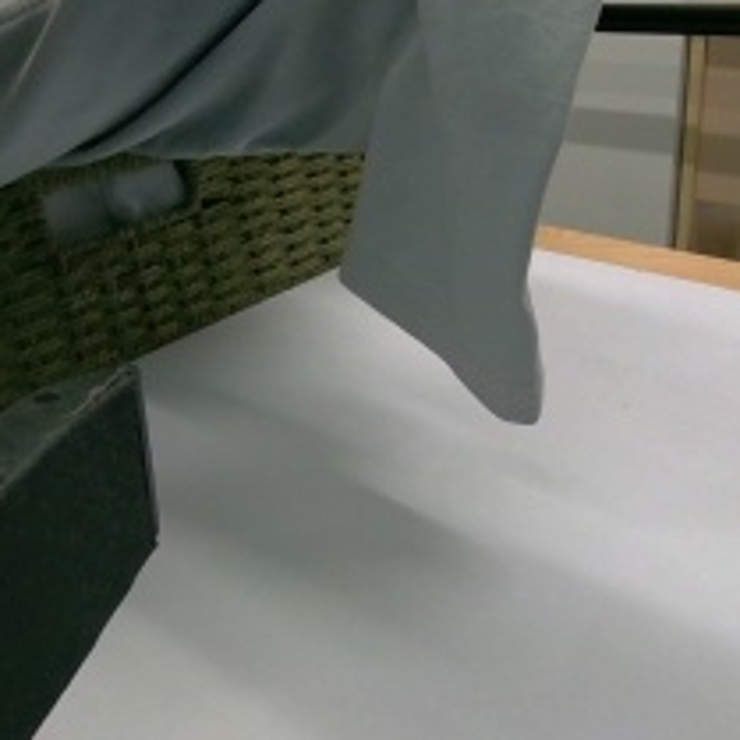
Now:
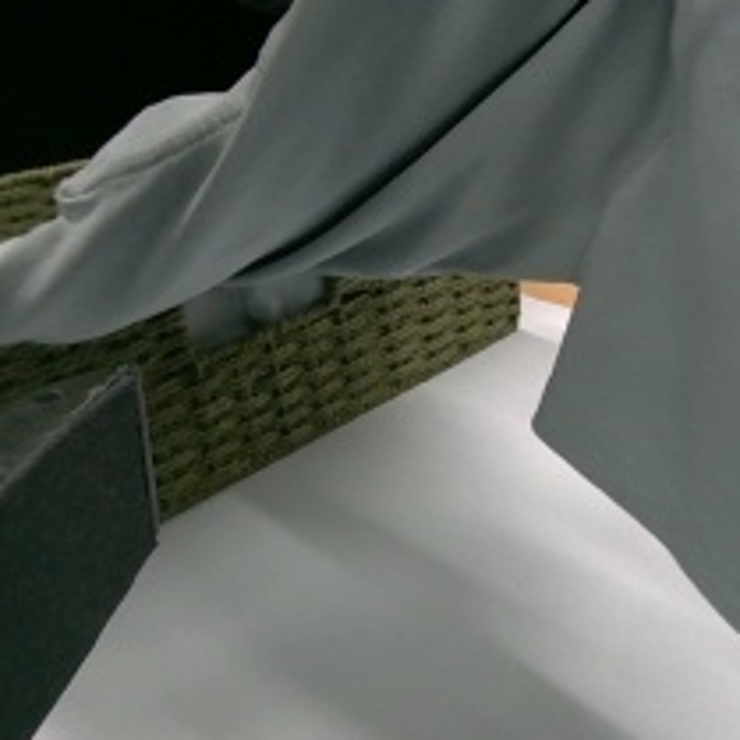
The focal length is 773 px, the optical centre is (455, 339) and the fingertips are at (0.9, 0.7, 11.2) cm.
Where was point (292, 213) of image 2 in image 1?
[124, 79]
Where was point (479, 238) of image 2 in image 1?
[293, 114]
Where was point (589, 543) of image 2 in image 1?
[415, 401]
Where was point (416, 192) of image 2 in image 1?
[233, 63]
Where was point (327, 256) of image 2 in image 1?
[162, 127]
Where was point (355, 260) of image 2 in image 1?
[190, 132]
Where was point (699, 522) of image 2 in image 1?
[460, 329]
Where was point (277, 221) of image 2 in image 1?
[110, 86]
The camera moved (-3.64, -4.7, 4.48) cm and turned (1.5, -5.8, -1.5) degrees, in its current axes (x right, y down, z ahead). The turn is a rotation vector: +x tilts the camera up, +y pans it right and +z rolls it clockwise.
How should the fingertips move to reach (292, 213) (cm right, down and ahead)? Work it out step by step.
Same point in image 1: (124, 79)
Lens distortion: small
Without the rotation = (124, 79) rotated by (-1.5, 5.8, 1.5) degrees = (222, 103)
Disparity in y = 103 - 213 = -110 px
Pixels from centre = 103 - 339 = -236 px
Depth = (focal length * move down - pixels from centre * move ahead) / disparity = (773 * (-4.7) - (-236) * 4.48) / (-110) = (-3633.1 - (-1057.28)) / (-110) = -2575.82 / (-110) = 23.4 cm
Right of the camera = (x - centre x) * depth / focal length = (292 - 455) * 23.4 / 773 = -4.9 cm
Down from the camera = (y - centre y) * depth / focal length = (213 - 339) * 23.4 / 773 = -3.8 cm
From the fingertips = (right, down, depth) - fingertips = (-4.9, -3.8, 23.4) - (0.9, 0.7, 11.2) = (-5.8, -4.5, 12.2) cm
Between the fingers? no
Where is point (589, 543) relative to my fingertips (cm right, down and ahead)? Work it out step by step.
Same point in image 1: (415, 401)
Lens distortion: small
Without the rotation = (415, 401) rotated by (-1.5, 5.8, 1.5) degrees = (491, 421)
Disparity in y = 421 - 543 = -122 px
Pixels from centre = 421 - 339 = 82 px
Depth = (focal length * move down - pixels from centre * move ahead) / disparity = (773 * (-4.7) - 82 * 4.48) / (-122) = (-3633.1 - 367.36) / (-122) = -4000.46 / (-122) = 32.8 cm
Right of the camera = (x - centre x) * depth / focal length = (589 - 455) * 32.8 / 773 = 5.7 cm
Down from the camera = (y - centre y) * depth / focal length = (543 - 339) * 32.8 / 773 = 8.7 cm
From the fingertips = (right, down, depth) - fingertips = (5.7, 8.7, 32.8) - (0.9, 0.7, 11.2) = (4.8, 8.0, 21.6) cm
Between the fingers? no
